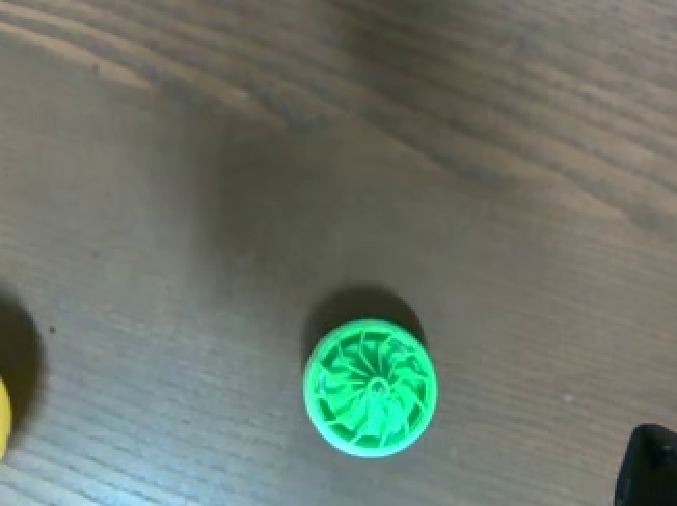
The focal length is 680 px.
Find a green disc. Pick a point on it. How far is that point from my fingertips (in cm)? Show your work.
Where the fingertips would meet: at (280, 461), depth ≈ 9.5 cm
Green disc: at (372, 386), depth ≈ 25.7 cm
Ahead = object depth − fingertip depth = 25.7 − 9.5 = 16.2 cm
Right of the fingertips ≈ 3.4 cm
Down from the fingertips ≈ 2.9 cm
Straight-line distance = √(ahead² + right² + down²) = √(16.2² + 3.4² + 2.9²) = 16.8 cm
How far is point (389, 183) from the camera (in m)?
0.300
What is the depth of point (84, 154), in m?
0.294
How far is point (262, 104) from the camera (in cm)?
30.3
